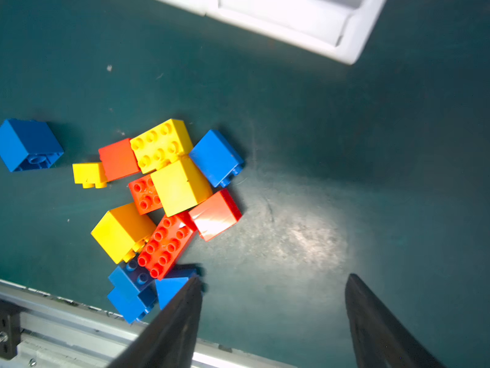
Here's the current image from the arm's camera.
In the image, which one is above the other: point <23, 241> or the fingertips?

In the image, point <23, 241> is above the fingertips.

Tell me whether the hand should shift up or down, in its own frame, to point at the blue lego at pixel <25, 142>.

For pointing at the blue lego at pixel <25, 142>, the required vertical shift in the gripper's frame is up.

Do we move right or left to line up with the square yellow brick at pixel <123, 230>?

Left, no doubt.

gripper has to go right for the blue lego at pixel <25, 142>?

No.

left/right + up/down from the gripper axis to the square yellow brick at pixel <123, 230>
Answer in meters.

Move the gripper 0.135 meters to the left and 0.039 meters down.

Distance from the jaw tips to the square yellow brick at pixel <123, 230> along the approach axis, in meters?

0.088 meters along the approach axis.

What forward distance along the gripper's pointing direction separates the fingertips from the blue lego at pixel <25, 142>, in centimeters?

Something like 13.2 centimeters.

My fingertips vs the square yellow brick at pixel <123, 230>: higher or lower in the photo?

The fingertips are lower in the photo.

